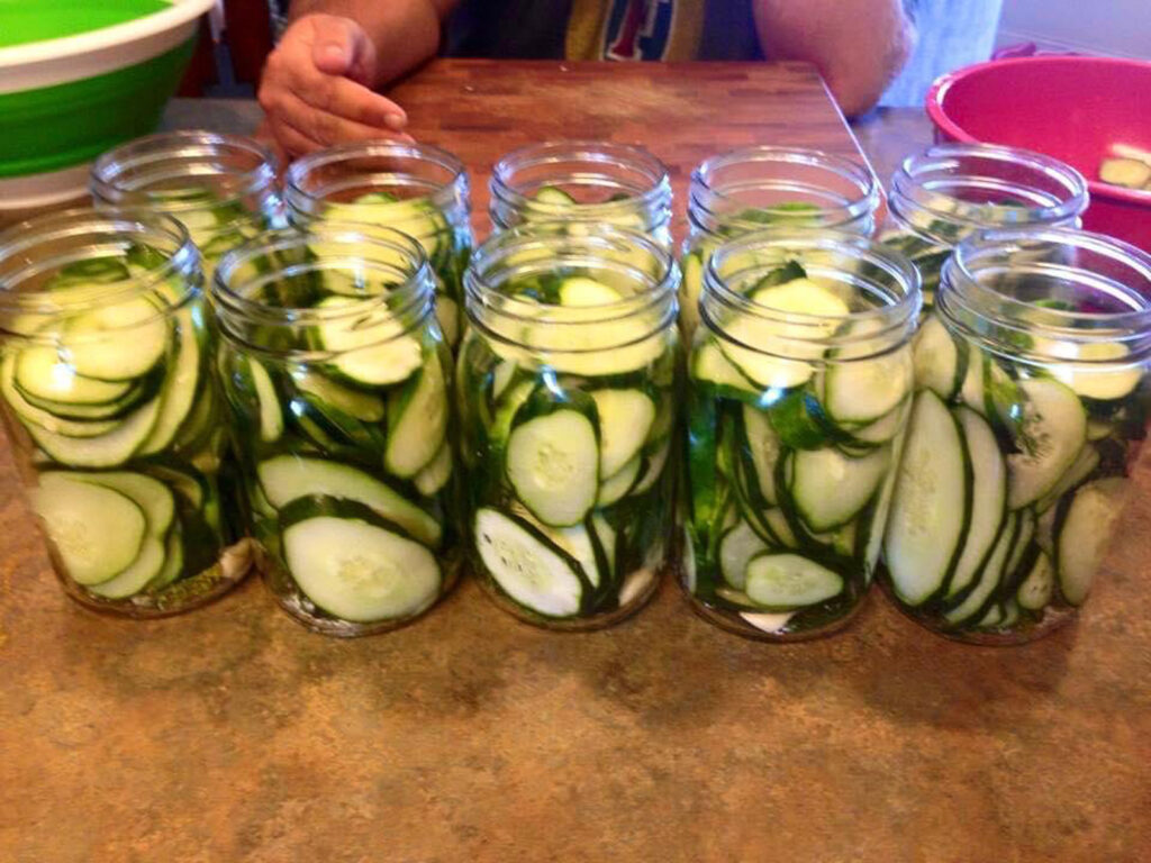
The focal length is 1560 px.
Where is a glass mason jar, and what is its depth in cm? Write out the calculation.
Pixel: (794, 427)
Edge pixels: (766, 637), (821, 234)
Apparent span = √((821 − 766)² + (637 − 234)²) = 407 px
True span ≈ 16.7 cm
Depth = focal length × true span / apparent span = 1560 × 16.7 / 407 = 64.0 cm
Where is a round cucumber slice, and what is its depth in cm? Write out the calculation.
Pixel: (361, 570)
Edge pixels: (283, 545), (437, 592)
Apparent span = √((437 − 283)² + (592 − 545)²) = 161 px
True span ≈ 6.9 cm
Depth = focal length × true span / apparent span = 1560 × 6.9 / 161 = 66.9 cm
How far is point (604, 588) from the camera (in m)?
0.670
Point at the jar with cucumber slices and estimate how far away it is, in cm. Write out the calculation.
Pixel: (341, 424)
Edge pixels: (314, 227), (372, 630)
Apparent span = √((372 − 314)² + (630 − 227)²) = 407 px
True span ≈ 16.9 cm
Depth = focal length × true span / apparent span = 1560 × 16.9 / 407 = 64.8 cm
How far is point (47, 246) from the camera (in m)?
0.692
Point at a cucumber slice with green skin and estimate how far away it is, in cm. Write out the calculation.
Pixel: (927, 503)
Edge pixels: (916, 605), (940, 399)
Apparent span = √((940 − 916)² + (605 − 399)²) = 207 px
True span ≈ 8.7 cm
Depth = focal length × true span / apparent span = 1560 × 8.7 / 207 = 65.6 cm
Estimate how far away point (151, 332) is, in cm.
64.1
